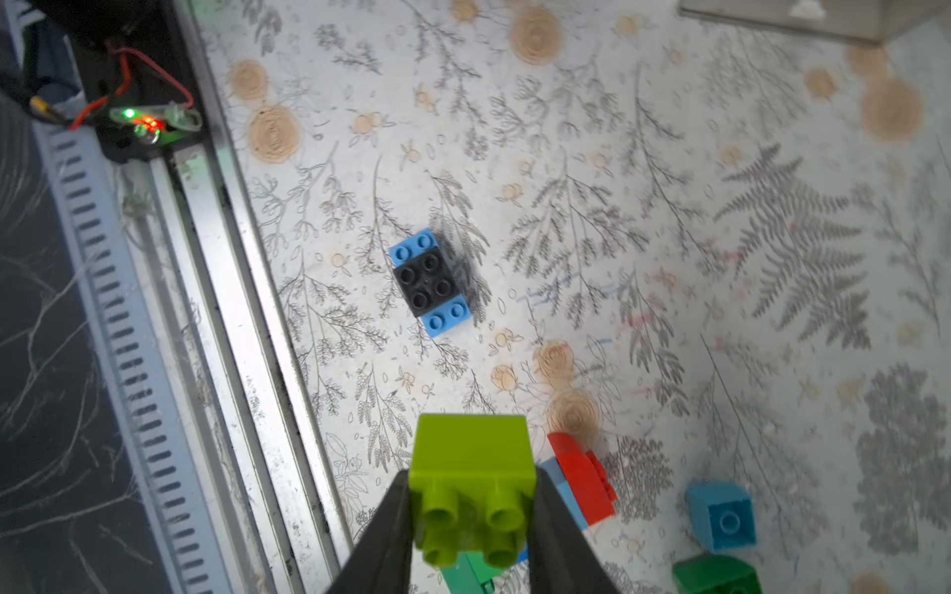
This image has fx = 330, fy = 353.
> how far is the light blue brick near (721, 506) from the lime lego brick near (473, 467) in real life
around 9.4in
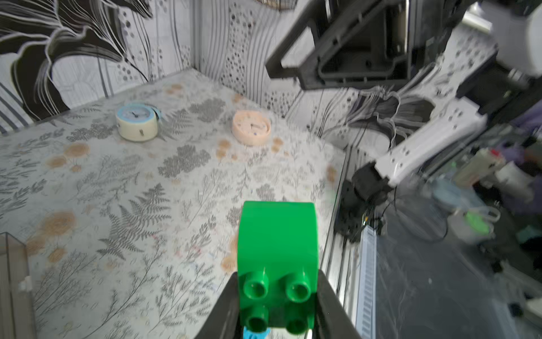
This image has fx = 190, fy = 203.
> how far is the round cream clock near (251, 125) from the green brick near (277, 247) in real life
around 23.3in
